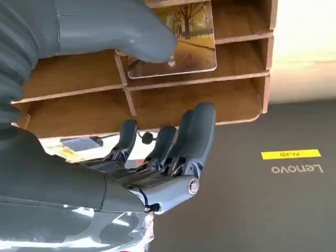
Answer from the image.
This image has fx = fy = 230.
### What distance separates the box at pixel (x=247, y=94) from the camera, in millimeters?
177 mm

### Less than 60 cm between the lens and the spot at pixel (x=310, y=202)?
yes

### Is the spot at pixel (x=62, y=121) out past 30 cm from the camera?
no

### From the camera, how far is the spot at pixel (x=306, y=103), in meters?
0.365 m

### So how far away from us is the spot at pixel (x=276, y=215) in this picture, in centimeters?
24.2 cm

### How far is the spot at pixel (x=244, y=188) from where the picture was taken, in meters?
0.273 m

